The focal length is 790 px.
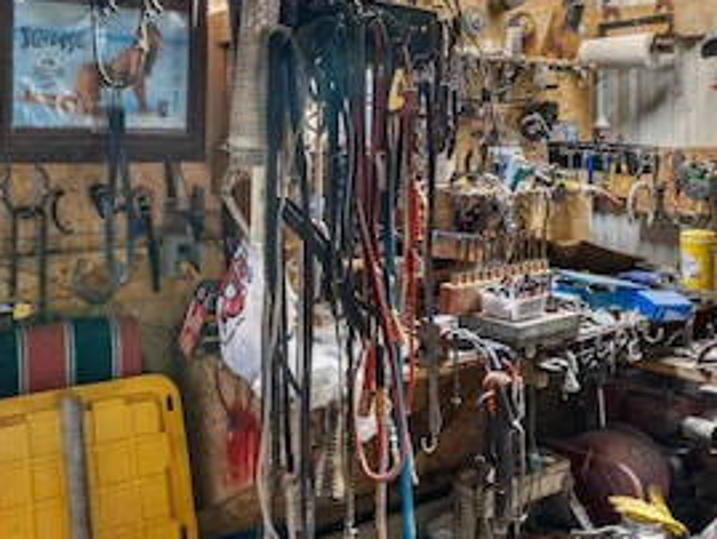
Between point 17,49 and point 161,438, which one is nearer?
point 17,49

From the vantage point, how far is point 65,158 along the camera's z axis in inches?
84.9

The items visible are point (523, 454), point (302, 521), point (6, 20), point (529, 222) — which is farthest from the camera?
point (529, 222)

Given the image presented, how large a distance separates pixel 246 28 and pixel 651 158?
98.8 inches

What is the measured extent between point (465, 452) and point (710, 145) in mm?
1781

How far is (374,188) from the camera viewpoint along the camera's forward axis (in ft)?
6.90

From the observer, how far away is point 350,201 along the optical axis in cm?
212

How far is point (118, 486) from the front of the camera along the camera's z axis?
7.82ft

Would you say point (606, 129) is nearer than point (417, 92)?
No

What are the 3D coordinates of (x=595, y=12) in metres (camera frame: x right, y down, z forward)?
(1.22, -1.35, 4.05)

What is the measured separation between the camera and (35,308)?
238 centimetres

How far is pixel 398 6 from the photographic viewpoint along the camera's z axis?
2.15m

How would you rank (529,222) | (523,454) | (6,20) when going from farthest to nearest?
(529,222), (523,454), (6,20)

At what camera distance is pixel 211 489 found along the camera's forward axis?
2.69 metres

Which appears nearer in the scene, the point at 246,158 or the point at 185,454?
the point at 246,158

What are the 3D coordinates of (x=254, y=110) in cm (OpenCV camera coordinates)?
(-27, -42, 200)

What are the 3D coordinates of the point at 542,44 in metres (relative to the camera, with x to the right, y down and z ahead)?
(0.90, -1.13, 3.88)

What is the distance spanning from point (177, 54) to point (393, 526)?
83.3 inches

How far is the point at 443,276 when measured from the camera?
323 cm

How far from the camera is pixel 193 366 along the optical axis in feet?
8.82

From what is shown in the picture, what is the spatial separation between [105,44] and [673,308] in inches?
94.4

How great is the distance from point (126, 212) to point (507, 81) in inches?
79.7

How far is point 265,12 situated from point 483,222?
5.94 ft
